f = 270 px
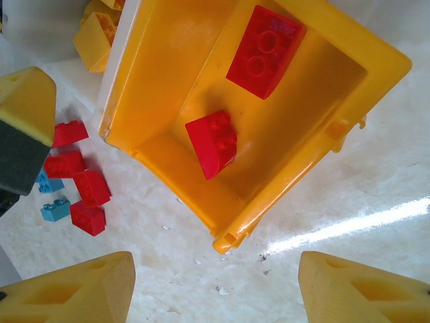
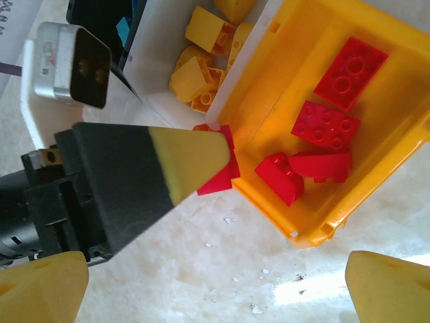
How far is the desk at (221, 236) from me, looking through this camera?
The desk at (221, 236) sits about 0.336 m away.
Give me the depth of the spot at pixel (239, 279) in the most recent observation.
Somewhere near 0.331 m.
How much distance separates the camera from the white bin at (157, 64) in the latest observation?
Roughly 0.282 m.
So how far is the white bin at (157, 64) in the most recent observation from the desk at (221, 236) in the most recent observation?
Straight line: 0.217 m.
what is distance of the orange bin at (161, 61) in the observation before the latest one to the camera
Somewhere near 0.166 m.
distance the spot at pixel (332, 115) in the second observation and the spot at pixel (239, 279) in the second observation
It's about 0.227 m.
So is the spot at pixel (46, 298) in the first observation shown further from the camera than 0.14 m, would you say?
No.
